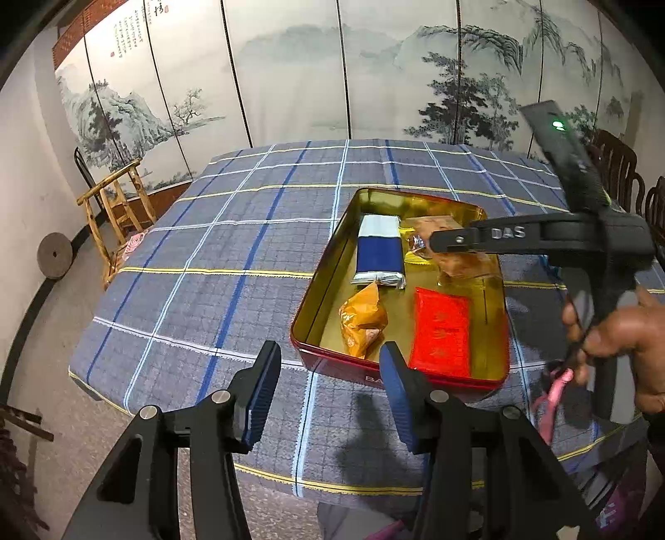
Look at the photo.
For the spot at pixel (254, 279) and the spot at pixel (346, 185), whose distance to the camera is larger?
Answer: the spot at pixel (346, 185)
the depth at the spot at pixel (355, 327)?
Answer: around 21.6 centimeters
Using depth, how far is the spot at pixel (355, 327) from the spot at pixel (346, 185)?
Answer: around 30.3 centimeters
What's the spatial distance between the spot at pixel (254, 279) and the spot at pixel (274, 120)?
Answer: around 106.5 centimeters
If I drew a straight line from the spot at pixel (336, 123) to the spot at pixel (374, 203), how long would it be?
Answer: around 92.0 centimeters
